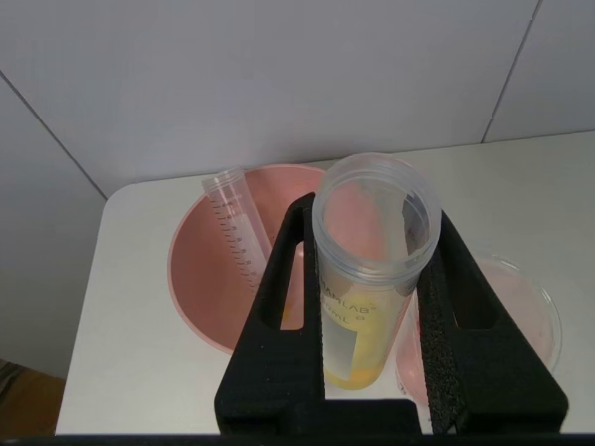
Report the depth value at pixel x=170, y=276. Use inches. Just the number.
10.8

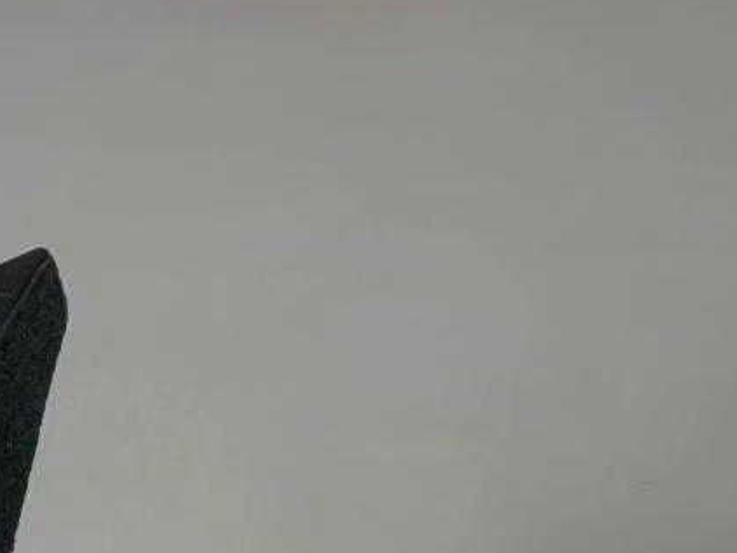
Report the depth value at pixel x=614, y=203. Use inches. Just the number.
13.2

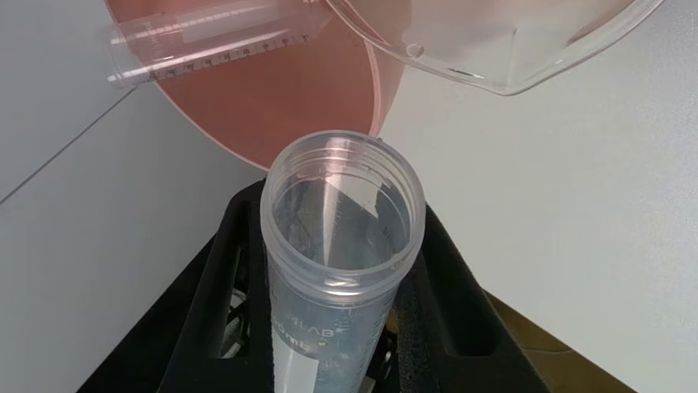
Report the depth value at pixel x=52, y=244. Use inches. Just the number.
16.8

